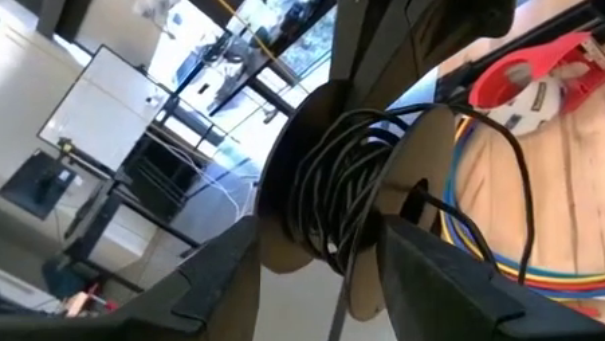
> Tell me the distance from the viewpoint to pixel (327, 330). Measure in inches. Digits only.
72.6
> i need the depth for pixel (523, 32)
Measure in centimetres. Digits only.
60.9
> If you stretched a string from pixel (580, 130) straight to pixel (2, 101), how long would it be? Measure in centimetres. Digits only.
441.5
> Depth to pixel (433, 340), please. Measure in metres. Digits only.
0.076
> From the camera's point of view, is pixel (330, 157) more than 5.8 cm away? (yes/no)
yes
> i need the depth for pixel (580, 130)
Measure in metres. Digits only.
0.455
